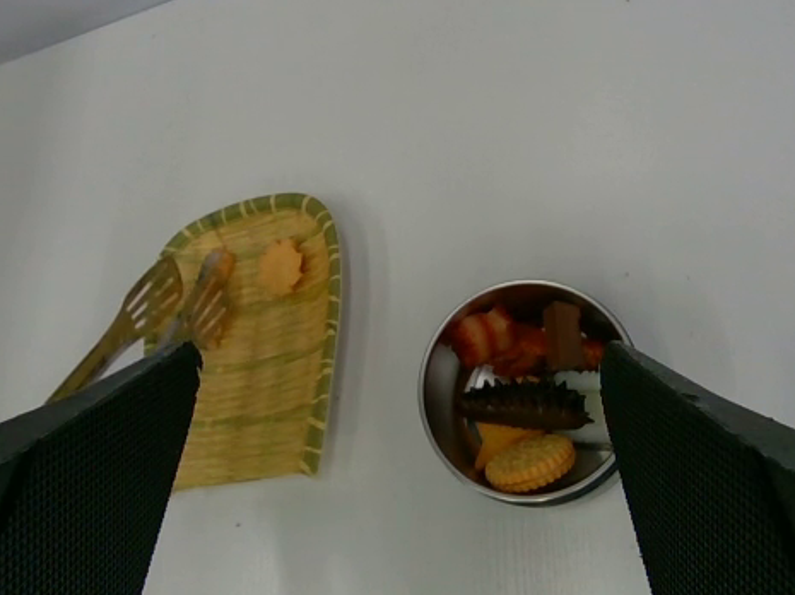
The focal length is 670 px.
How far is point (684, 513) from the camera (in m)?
0.104
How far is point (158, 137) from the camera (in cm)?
64.3
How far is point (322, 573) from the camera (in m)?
0.419
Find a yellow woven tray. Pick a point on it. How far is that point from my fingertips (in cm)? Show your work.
Where the fingertips would meet: at (393, 350), depth ≈ 14.9 cm
Yellow woven tray: at (264, 397), depth ≈ 46.5 cm
Forward = object depth − fingertip depth = 46.5 − 14.9 = 31.6 cm
Right of the fingertips ≈ -9.8 cm
Down from the fingertips ≈ 7.6 cm
Straight-line distance = √(forward² + right² + down²) = √(31.6² + (-9.8)² + 7.6²) = 33.9 cm
